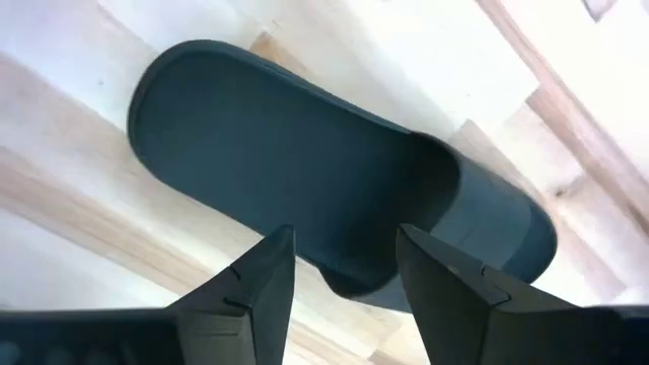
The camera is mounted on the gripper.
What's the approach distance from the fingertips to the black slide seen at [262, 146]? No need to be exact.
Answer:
Approx. 8 cm.
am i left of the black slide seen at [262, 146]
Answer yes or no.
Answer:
No
